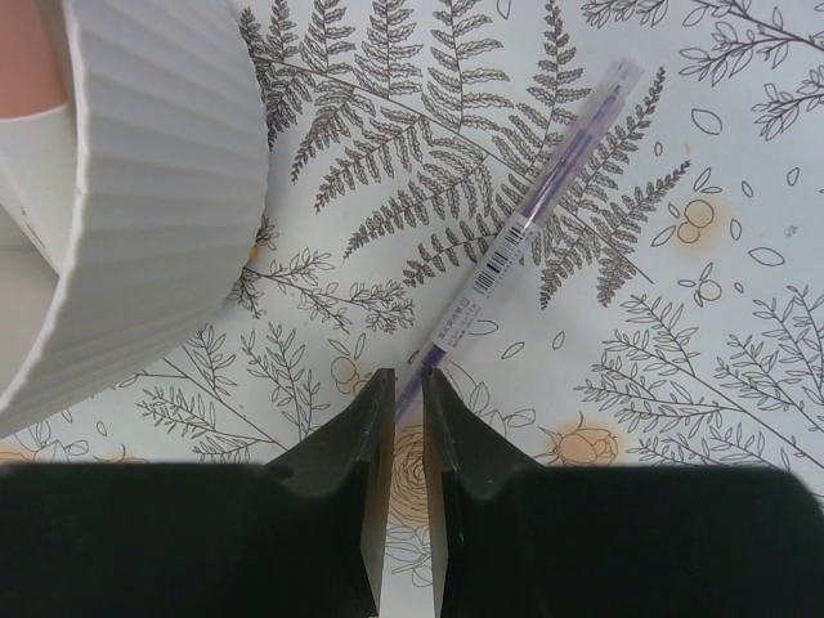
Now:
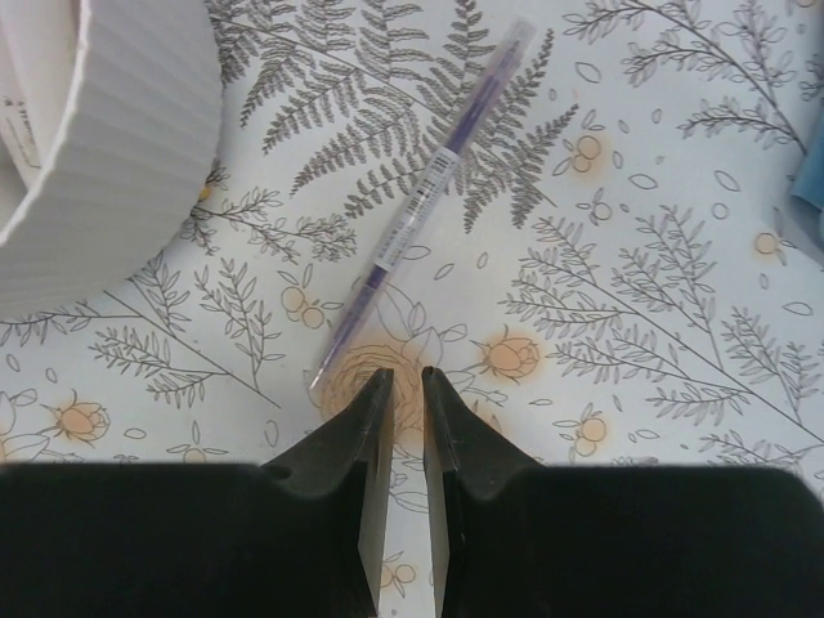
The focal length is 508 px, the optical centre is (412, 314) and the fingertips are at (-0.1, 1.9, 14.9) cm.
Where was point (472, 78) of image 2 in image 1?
[559, 127]
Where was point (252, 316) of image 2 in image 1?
[300, 384]
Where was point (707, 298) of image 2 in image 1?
out of view
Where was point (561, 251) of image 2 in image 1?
[655, 335]
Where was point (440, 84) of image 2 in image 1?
[521, 135]
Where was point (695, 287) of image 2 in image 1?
[821, 385]
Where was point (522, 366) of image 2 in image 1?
[597, 459]
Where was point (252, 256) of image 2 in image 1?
[302, 322]
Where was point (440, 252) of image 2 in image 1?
[510, 329]
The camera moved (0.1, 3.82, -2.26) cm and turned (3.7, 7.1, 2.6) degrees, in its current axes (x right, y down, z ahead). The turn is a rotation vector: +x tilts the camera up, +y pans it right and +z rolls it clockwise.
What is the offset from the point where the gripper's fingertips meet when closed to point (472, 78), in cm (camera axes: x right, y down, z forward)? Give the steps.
In image 1: (559, 127)
Lens distortion: small
With the camera's turn undone = (559, 127) rotated by (-3.7, -7.1, -2.6) degrees = (483, 163)
Disparity in y = 163 − 78 = 85 px
Pixels from centre = 163 − 314 = -151 px
Depth = (focal length × move down − pixels from centre × move ahead) / disparity = (508 × 3.82 − (-151) × (-2.26)) / 85 = (1940.56 − 341.26) / 85 = 1599.3 / 85 = 18.8 cm
Right of the camera = (x − centre x) × depth / focal length = (472 − 412) × 18.8 / 508 = 2.2 cm
Down from the camera = (y − centre y) × depth / focal length = (78 − 314) × 18.8 / 508 = -8.7 cm
From the fingertips = (right, down, depth) − fingertips = (2.2, -8.7, 18.8) − (-0.1, 1.9, 14.9) = (2.3, -10.6, 3.9) cm
Between the fingers? no
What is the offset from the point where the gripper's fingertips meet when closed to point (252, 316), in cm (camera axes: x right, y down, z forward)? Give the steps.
In image 1: (300, 384)
Lens distortion: small
With the camera's turn undone = (300, 384) rotated by (-3.7, -7.1, -2.6) degrees = (234, 428)
Disparity in y = 428 − 316 = 112 px
Pixels from centre = 428 − 314 = 114 px
Depth = (focal length × move down − pixels from centre × move ahead) / disparity = (508 × 3.82 − 114 × (-2.26)) / 112 = (1940.56 − (-257.64)) / 112 = 2198.2 / 112 = 19.6 cm
Right of the camera = (x − centre x) × depth / focal length = (252 − 412) × 19.6 / 508 = -6.2 cm
Down from the camera = (y − centre y) × depth / focal length = (316 − 314) × 19.6 / 508 = 0.1 cm
From the fingertips = (right, down, depth) − fingertips = (-6.2, 0.1, 19.6) − (-0.1, 1.9, 14.9) = (-6.1, -1.8, 4.7) cm
Between the fingers? no
